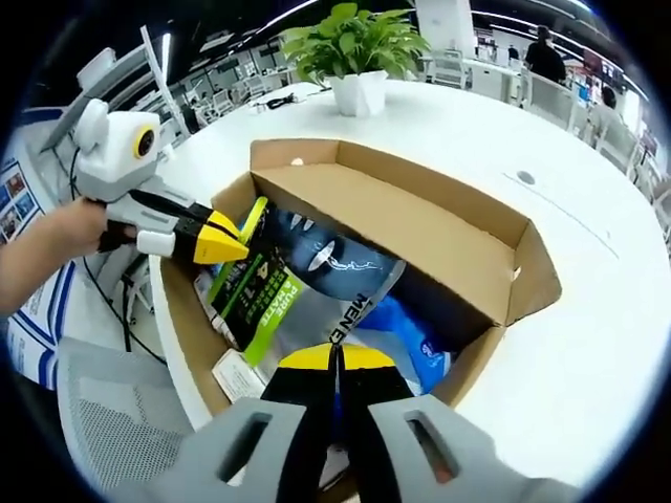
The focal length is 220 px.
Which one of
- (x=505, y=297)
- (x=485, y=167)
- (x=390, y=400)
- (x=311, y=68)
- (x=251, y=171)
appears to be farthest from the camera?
(x=311, y=68)

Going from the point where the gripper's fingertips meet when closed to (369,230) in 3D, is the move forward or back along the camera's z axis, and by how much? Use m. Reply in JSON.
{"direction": "forward", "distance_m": 0.028}

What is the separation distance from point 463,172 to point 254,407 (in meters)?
0.386

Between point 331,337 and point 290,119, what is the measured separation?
2.355ft

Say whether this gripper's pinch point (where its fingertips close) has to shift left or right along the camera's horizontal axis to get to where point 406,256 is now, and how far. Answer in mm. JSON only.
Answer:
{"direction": "right", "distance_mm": 32}

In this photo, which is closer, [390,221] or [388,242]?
[388,242]

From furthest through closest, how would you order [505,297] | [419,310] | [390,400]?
[419,310] → [505,297] → [390,400]

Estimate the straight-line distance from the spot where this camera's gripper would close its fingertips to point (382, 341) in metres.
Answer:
0.025

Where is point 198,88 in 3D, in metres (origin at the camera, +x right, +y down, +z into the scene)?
(-3.903, -4.511, 4.097)

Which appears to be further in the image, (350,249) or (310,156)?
(310,156)

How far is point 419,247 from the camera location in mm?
147

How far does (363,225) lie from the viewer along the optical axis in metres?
0.158

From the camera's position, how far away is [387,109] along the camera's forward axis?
537mm

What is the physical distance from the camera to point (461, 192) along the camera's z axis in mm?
222

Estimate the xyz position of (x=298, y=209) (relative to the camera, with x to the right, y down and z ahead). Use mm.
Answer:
(-36, -36, 201)

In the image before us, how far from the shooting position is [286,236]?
17.2 centimetres

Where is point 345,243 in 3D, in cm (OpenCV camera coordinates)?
(0.6, -0.3, 14.7)

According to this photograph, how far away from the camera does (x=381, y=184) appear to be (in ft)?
0.907

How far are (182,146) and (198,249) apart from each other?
4.442ft

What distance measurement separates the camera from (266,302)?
0.157 m

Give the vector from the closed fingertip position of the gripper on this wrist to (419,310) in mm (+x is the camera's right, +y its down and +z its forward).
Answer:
(48, -11, 17)

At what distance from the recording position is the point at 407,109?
51.9 cm

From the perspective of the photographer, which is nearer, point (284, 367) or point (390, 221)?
point (284, 367)

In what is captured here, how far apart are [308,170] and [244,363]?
0.239m

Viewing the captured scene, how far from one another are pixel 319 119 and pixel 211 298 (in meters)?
0.576

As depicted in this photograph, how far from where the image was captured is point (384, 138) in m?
0.416

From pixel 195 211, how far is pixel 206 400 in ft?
0.503
